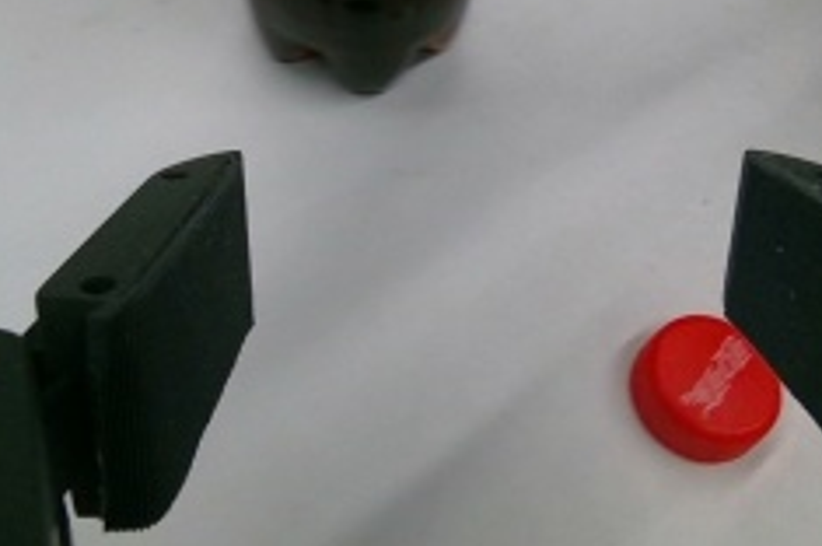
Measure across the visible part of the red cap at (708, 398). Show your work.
Actual size ~ 3.0 cm
Endpoints: (653, 333), (749, 448)
Size in the image = sqrt((749 - 653)**2 + (448 - 333)**2) = 150 px
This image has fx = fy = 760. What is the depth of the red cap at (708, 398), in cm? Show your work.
Depth = focal length * actual size / size in the image = 760 * 3.0 / 150 = 15.2 cm
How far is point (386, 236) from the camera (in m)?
0.184
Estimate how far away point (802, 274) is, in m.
0.091
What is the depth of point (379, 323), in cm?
17.0
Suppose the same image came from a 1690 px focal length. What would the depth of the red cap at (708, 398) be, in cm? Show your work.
Depth = focal length * actual size / size in the image = 1690 * 3.0 / 150 = 33.8 cm
